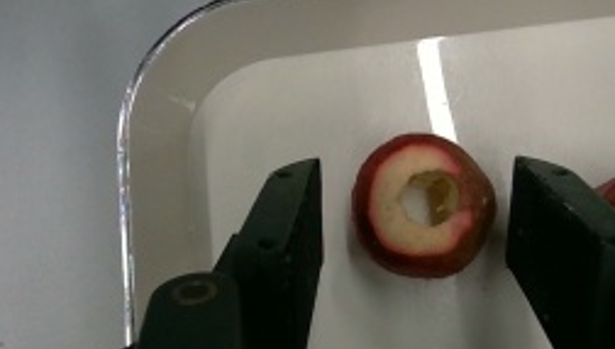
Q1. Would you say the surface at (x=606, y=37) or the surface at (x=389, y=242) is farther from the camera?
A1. surface at (x=606, y=37)

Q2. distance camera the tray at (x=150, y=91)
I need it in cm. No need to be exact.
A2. 12

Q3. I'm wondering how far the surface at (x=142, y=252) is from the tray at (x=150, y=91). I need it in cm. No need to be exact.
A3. 3

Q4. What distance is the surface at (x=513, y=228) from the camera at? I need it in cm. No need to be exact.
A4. 10

